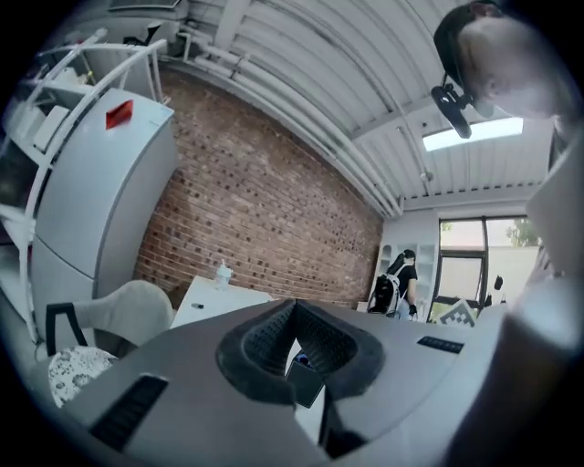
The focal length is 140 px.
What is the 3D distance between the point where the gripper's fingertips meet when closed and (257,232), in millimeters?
1207

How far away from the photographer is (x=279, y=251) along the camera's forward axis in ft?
4.555

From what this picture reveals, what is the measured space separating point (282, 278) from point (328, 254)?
72.1 centimetres

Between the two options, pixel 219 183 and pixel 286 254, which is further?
pixel 286 254

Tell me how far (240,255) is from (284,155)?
1.168 meters

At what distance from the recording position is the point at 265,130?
1305 mm

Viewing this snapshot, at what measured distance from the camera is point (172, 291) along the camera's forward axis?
84.3cm

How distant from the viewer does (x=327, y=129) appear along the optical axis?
4.495 ft

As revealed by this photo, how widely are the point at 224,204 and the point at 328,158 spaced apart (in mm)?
1503

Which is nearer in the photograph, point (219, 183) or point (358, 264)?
point (219, 183)

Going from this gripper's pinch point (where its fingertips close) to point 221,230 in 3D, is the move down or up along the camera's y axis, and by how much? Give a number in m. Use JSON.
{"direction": "up", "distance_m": 0.067}

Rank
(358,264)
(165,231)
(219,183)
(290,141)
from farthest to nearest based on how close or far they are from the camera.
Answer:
(358,264), (290,141), (219,183), (165,231)

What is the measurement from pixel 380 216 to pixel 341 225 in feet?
4.656

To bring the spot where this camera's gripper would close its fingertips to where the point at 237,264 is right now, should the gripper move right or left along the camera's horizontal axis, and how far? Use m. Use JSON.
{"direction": "left", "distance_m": 0.509}

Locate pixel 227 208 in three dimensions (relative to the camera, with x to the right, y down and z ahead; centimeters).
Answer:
(-57.5, -20.4, 111.6)

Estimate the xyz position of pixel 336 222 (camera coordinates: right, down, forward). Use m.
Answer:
(0.587, -0.137, 1.871)

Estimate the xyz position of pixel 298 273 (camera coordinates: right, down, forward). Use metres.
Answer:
(0.053, 0.466, 1.512)

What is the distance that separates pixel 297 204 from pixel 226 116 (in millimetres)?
1218

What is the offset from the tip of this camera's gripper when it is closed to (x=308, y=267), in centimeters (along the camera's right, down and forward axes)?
(16.6, 37.1, 148.0)

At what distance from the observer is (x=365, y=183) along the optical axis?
2.025 m

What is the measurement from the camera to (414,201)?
2.279m

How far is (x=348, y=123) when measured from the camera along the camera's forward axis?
1.479 m

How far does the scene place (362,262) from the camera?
7.398 ft

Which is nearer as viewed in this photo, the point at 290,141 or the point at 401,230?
the point at 290,141

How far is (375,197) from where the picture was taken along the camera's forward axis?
7.356 ft

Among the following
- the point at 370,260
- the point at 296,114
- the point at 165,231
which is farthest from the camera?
the point at 370,260

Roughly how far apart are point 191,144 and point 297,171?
3.698 ft
